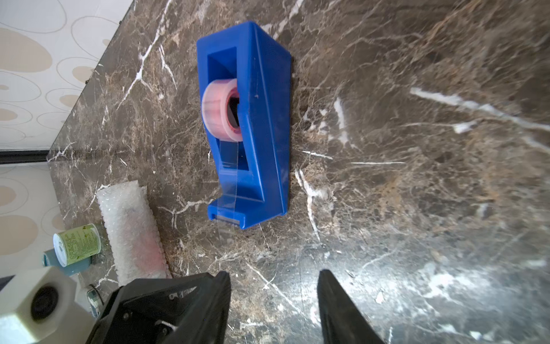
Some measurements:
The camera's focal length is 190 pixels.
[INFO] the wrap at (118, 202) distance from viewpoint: 304 mm.
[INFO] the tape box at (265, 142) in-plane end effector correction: Left 8 mm; up 36 mm.
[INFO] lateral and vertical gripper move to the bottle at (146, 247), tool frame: Left 209 mm; down 155 mm.
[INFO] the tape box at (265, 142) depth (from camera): 160 mm.
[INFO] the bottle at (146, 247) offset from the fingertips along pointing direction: 162 mm.
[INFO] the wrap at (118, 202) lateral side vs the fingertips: Left.
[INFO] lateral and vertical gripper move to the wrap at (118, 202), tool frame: Left 248 mm; down 90 mm.
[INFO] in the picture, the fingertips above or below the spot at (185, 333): Above.
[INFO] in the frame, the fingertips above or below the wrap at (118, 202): Below.
